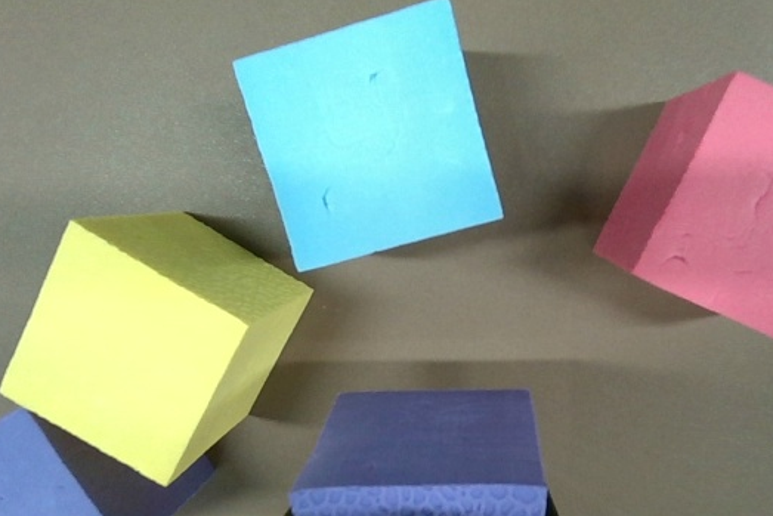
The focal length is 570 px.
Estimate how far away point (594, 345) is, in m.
0.225
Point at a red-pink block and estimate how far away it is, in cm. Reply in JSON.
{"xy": [758, 209], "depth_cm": 15.5}
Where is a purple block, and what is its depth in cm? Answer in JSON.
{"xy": [420, 490], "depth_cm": 12.7}
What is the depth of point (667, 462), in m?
0.234
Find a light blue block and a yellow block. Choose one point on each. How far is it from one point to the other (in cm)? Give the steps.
Light blue block: at (364, 119), depth ≈ 15.4 cm
Yellow block: at (160, 326), depth ≈ 16.7 cm
Difference in the image plane ≈ 8.4 cm
Depth difference = 16.7 − 15.4 = 1.3 cm
Distance = √(difference in the image plane² + depth difference²) = √(8.4² + 1.3²) = 8.5 cm
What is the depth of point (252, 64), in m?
0.153
